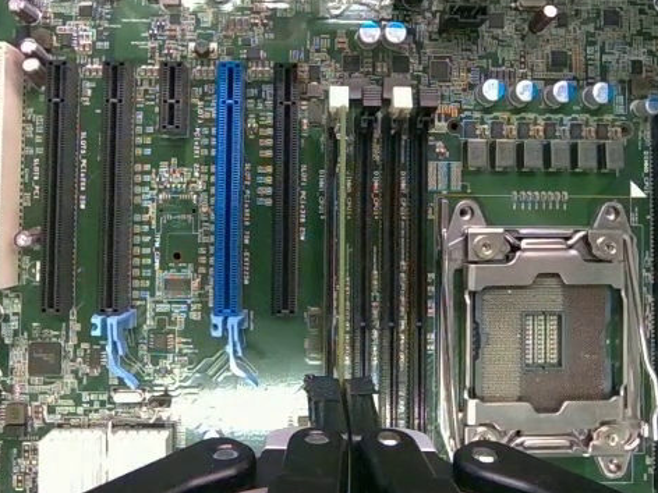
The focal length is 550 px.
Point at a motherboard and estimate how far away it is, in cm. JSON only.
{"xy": [191, 31], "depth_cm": 20.8}
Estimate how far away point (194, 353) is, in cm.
20.3
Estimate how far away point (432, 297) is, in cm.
20.6
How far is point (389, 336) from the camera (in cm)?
20.4
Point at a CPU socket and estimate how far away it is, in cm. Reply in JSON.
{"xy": [544, 330], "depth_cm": 20.5}
